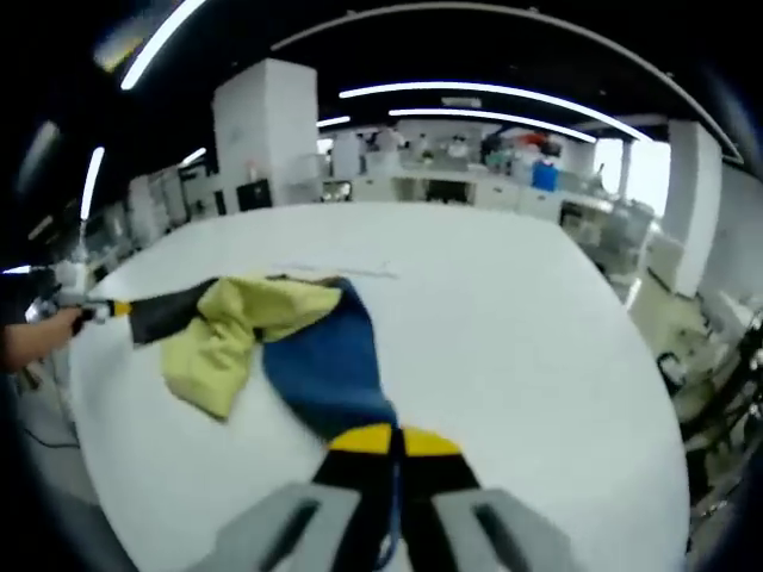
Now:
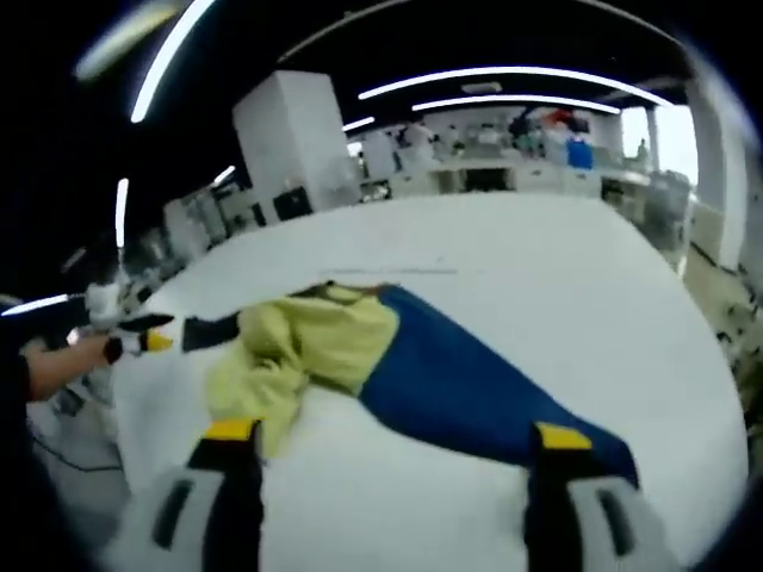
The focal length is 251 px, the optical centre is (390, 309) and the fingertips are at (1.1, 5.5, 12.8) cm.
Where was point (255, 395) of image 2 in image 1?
[207, 365]
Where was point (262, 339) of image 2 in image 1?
[219, 308]
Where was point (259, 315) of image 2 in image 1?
[217, 286]
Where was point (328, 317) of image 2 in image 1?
[276, 298]
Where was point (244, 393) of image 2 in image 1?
[198, 365]
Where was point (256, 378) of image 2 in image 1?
[210, 349]
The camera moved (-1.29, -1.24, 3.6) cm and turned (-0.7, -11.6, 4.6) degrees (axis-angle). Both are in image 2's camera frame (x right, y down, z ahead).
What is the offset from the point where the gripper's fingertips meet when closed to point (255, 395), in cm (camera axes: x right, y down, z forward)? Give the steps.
Same point in image 1: (207, 365)
Lens distortion: too large to triangulate
Depth by eye: about 22.1 cm
Right of the camera: about -13.9 cm
Down from the camera: about 8.8 cm
From the fingertips = (right, down, depth) - fingertips = (-13.9, 8.8, 22.1) - (1.1, 5.5, 12.8) = (-15.0, 3.3, 9.3) cm
Between the fingers? no
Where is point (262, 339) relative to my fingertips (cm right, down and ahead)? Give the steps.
Same point in image 1: (219, 308)
Lens distortion: too large to triangulate
Depth by eye: about 24.4 cm
Right of the camera: about -13.8 cm
Down from the camera: about 3.2 cm
From the fingertips = (right, down, depth) - fingertips = (-13.8, 3.2, 24.4) - (1.1, 5.5, 12.8) = (-14.9, -2.3, 11.6) cm
Between the fingers? no
